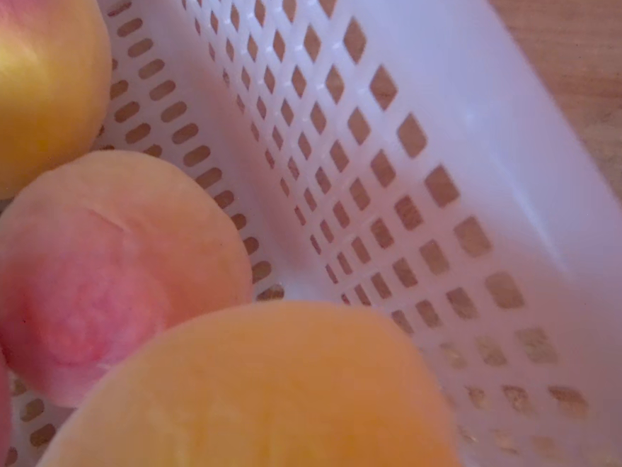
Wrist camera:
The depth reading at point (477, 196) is 3.4 inches.
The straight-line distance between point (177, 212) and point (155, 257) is 0.5 inches.
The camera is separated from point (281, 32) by 4.8 inches.
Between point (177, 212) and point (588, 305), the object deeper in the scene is point (177, 212).
